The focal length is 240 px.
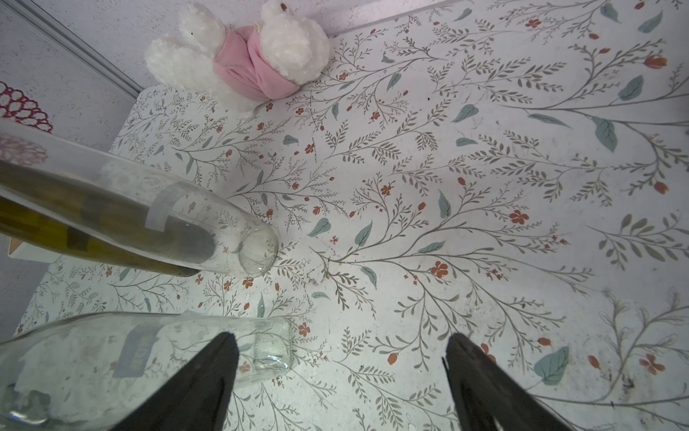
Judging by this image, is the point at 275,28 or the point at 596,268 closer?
the point at 596,268

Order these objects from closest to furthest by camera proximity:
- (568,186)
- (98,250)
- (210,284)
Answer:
1. (568,186)
2. (98,250)
3. (210,284)

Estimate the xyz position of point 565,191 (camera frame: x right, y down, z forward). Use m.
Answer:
(0.219, -0.017, 0.235)

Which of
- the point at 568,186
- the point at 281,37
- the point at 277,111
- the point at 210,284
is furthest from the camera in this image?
the point at 277,111

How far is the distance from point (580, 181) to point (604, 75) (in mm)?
123

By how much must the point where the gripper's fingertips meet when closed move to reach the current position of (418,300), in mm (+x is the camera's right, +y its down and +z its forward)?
(79, 35, 153)

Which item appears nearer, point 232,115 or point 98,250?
point 98,250

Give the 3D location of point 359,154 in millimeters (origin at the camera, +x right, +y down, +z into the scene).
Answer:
(25, -73, 338)

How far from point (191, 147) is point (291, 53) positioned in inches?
11.86

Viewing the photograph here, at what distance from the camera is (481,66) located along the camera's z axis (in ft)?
1.037

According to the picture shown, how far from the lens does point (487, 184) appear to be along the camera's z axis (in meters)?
0.264

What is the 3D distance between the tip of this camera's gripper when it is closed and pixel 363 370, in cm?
18.1

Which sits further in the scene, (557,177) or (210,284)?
(210,284)

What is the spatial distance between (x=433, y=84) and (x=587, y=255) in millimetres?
250

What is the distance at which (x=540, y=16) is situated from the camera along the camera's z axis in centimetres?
31.1

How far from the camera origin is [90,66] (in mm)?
635

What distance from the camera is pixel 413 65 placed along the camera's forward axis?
358 mm

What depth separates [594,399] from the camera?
7.18 inches

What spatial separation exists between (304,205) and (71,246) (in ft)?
0.839

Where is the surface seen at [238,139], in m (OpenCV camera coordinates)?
(-0.192, -0.123, 0.450)

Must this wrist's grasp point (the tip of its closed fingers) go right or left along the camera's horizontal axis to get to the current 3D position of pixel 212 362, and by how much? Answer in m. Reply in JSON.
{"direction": "left", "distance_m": 0.043}

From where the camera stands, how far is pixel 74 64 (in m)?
0.610

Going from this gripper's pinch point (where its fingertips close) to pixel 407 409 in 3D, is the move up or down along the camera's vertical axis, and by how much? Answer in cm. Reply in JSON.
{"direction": "down", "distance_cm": 12.0}

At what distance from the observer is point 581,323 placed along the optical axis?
0.199m

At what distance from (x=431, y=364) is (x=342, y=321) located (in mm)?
95

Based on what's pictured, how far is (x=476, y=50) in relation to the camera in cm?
32.8

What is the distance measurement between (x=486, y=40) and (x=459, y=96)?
3.54 inches
